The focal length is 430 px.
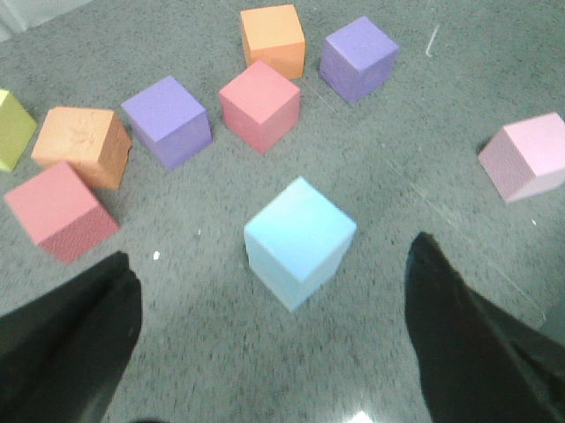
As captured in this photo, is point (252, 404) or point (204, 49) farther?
point (204, 49)

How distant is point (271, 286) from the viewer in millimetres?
389

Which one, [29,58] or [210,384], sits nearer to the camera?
[210,384]

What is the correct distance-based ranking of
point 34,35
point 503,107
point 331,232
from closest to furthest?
point 331,232, point 503,107, point 34,35

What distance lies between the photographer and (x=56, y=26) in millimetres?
552

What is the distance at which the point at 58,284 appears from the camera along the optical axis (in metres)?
0.406

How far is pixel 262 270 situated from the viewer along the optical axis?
37.2 cm

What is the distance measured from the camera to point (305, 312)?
400 mm

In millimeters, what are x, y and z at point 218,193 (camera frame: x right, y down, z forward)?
(-68, 2, 453)

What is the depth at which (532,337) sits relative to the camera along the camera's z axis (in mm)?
73

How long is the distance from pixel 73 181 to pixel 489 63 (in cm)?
49.1

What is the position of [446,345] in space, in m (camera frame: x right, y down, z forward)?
(0.033, 0.031, 0.089)

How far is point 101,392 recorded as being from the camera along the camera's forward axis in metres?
0.088

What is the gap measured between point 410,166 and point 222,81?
0.239 m

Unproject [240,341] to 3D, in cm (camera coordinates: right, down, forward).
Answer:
(-3.8, 13.4, 38.8)

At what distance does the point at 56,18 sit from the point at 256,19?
0.274m

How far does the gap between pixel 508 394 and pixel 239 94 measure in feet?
1.301

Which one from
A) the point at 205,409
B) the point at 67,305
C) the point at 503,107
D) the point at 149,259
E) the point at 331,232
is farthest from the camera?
the point at 503,107

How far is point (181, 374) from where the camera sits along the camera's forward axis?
0.374 meters

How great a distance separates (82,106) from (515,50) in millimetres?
530

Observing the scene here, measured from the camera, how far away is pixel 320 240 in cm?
30.7

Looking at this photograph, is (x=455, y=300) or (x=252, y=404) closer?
(x=455, y=300)
